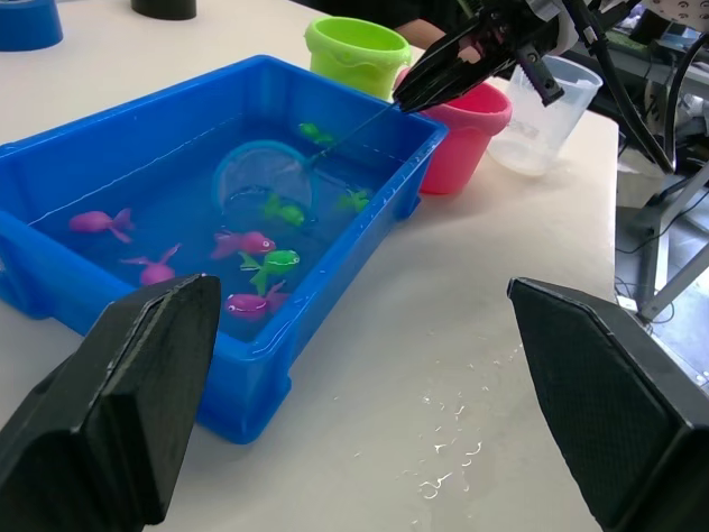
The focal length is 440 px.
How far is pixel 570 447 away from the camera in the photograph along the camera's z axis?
0.252ft

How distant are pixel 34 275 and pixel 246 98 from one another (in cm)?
25.5

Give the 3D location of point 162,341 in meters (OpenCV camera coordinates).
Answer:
(-0.030, 0.012, 0.067)

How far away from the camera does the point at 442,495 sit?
0.739 feet

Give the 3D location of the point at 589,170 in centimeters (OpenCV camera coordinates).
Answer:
(29.8, -12.2, 55.7)

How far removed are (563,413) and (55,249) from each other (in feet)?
0.671

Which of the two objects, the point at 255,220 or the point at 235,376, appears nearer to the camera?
the point at 235,376

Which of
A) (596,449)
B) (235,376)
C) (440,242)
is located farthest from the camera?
(440,242)

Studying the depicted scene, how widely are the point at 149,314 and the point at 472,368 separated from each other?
249mm

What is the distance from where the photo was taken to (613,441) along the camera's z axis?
66 mm

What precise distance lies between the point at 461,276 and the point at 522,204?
0.158 m

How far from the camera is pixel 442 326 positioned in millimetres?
308

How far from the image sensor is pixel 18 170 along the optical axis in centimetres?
23.2

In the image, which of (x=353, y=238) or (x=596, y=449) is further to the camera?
(x=353, y=238)

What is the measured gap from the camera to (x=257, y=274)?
0.273 m

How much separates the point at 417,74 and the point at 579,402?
11.35 inches

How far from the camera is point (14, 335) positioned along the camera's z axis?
230mm

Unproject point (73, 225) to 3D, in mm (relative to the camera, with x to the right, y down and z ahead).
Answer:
(-172, -25, 268)

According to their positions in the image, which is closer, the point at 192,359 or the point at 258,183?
the point at 192,359

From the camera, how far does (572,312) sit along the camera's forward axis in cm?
7.7

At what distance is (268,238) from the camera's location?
11.75 inches

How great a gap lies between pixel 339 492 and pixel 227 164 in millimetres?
223

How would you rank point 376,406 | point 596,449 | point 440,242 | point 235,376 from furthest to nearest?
point 440,242, point 376,406, point 235,376, point 596,449
